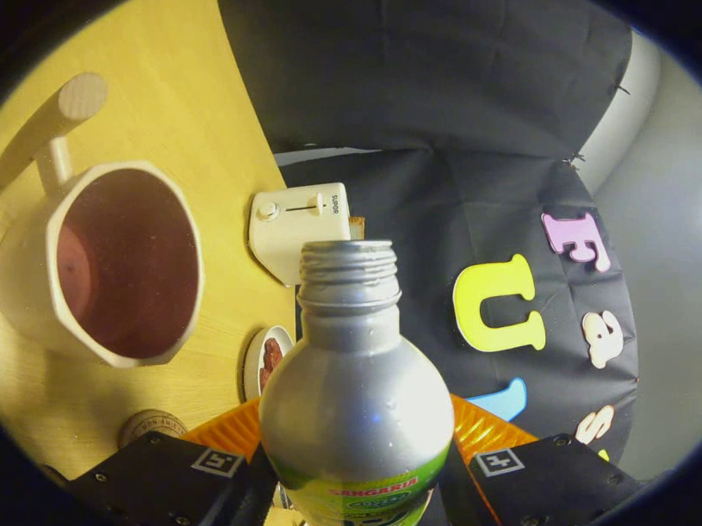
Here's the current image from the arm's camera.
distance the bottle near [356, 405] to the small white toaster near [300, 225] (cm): 38.2
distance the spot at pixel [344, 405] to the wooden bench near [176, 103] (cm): 40.6
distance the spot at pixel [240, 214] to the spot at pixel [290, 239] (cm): 10.5
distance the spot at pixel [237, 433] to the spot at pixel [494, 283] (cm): 80.4
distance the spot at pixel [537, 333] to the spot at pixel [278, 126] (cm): 111.4
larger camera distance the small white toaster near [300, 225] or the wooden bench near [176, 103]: small white toaster
